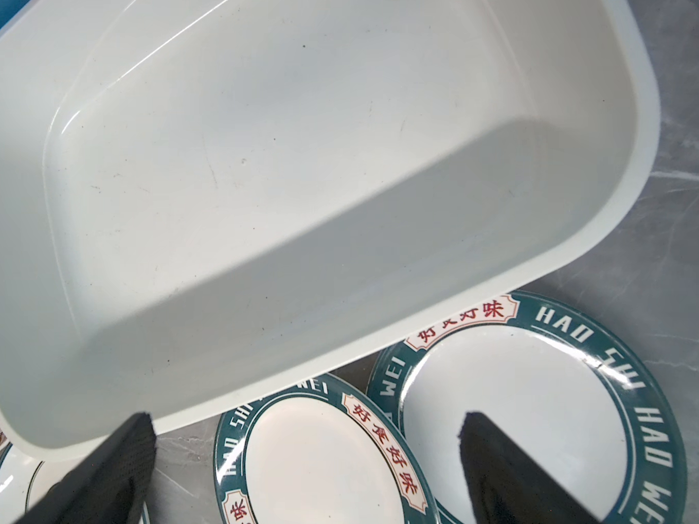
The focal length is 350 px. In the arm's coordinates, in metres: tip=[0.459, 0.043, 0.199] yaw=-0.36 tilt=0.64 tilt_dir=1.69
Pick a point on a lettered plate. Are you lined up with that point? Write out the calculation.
Lettered plate: pixel (319, 477)
Where the gripper would land if it went straight down: (359, 352)
Offset right in the picture ≈ -0.047 m
Offset up in the picture ≈ -0.108 m
Picture right, in the arm's axes = (cos(yaw), sin(yaw)) = (cos(-0.36), sin(-0.36)) = (0.936, -0.352)
Picture up, in the arm's axes = (-sin(yaw), cos(yaw)) = (0.352, 0.936)
Move = offset right * picture right + offset up * picture up = -0.047 * (0.936, -0.352) + (-0.108) * (0.352, 0.936) = (-0.082, -0.085) m
Goal = tip + move = (0.459, 0.043) + (-0.082, -0.085) = (0.377, -0.042) m
Distance to move = sqrt((-0.082)^2 + (-0.085)^2) = 0.118 m
Lined up (within 0.02 m)? 0.118 >= 0.02, so no
